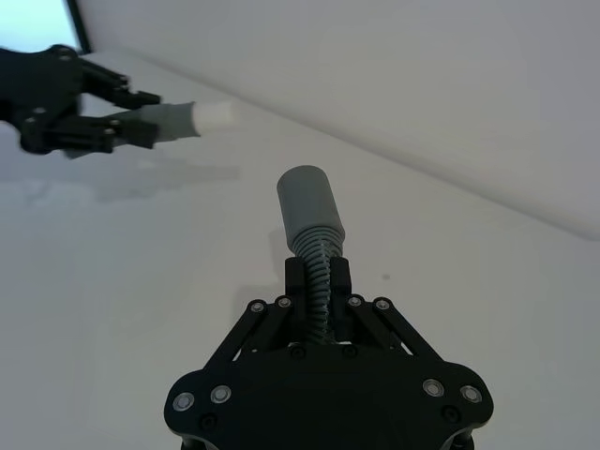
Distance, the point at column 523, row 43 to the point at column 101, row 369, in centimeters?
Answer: 42.6 centimeters
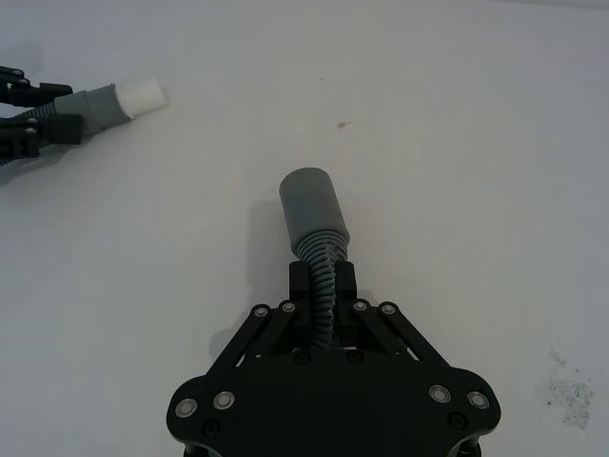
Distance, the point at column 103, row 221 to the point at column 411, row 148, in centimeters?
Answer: 16.9 centimeters
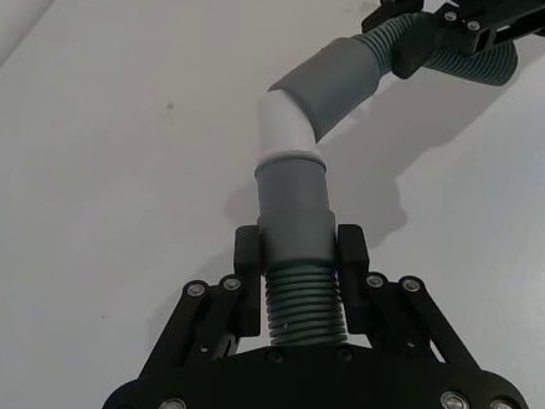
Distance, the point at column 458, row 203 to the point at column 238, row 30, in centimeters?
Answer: 22.6 centimeters
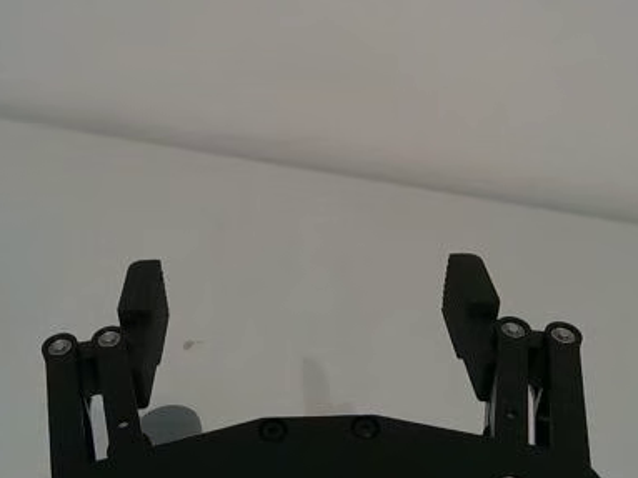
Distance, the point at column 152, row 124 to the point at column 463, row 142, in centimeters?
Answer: 20.6 centimeters
